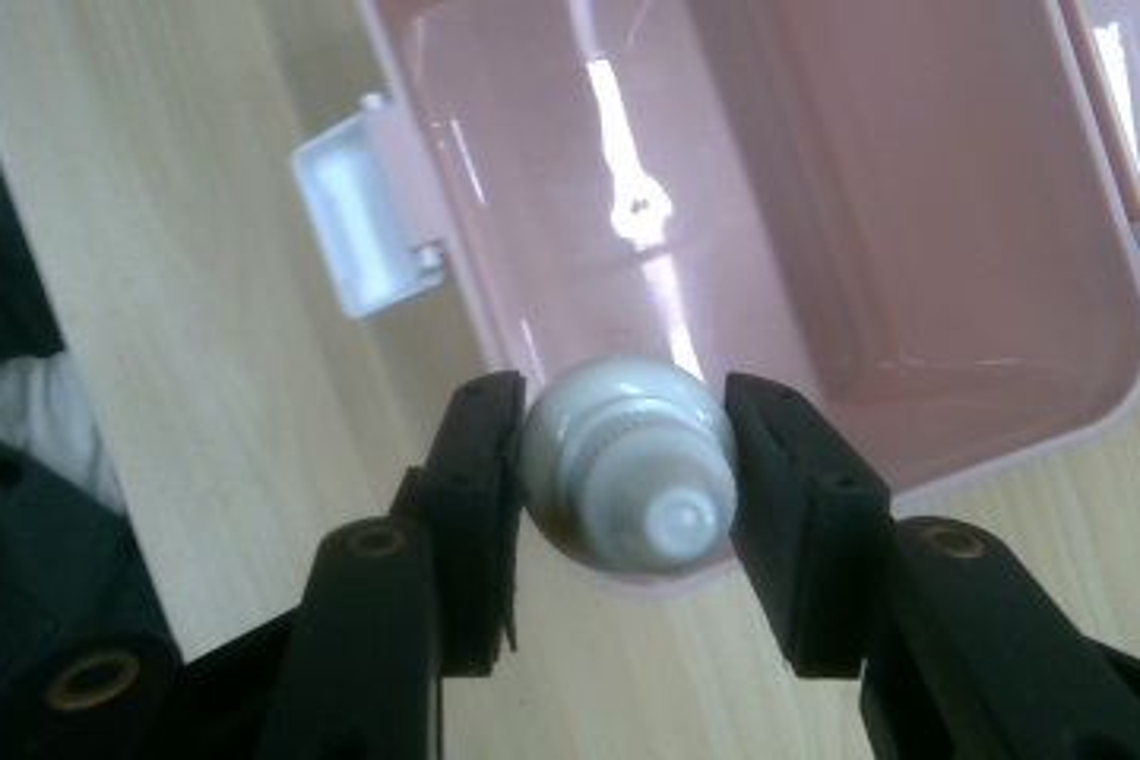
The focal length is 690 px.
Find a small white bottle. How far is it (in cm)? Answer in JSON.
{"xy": [628, 435], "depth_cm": 8.1}
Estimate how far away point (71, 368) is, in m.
0.355
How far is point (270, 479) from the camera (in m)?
0.277
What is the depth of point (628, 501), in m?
0.078
